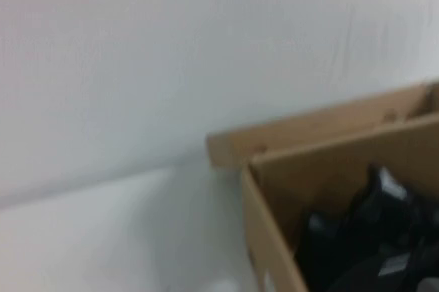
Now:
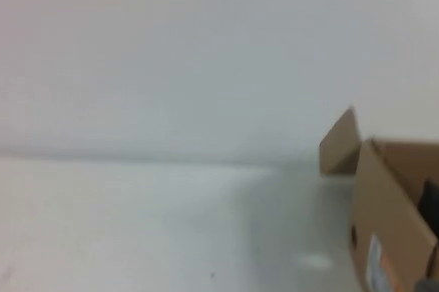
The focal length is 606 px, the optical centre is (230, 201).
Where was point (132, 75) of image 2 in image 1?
out of view
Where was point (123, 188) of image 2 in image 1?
[25, 241]
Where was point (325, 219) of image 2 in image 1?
[225, 224]
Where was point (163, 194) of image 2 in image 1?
[66, 237]
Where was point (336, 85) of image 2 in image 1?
[205, 82]
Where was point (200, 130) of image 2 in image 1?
[85, 155]
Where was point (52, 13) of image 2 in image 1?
out of view
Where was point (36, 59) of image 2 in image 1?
out of view
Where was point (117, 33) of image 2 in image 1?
out of view
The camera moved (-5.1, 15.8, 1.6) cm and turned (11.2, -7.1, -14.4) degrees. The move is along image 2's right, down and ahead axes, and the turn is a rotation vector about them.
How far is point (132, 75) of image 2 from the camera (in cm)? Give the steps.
In image 1: out of view, so can't triangulate
Estimated depth ≈ 76.5 cm
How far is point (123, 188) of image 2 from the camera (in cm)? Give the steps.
In image 1: (25, 241)
Lens distortion: small
Corrected for the turn = (25, 241) rotated by (-11.2, 7.1, 14.4) degrees = (83, 315)
Parallax in y = 315 − 188 = 127 px
Pixels from centre = 315 − 201 = 114 px
Depth = (focal length × move down − pixels from centre × move ahead) / parallax = (606 × 15.8 − 114 × 1.6) / 127 = (9574.8 − 182.4) / 127 = 9392.4 / 127 = 74.0 cm
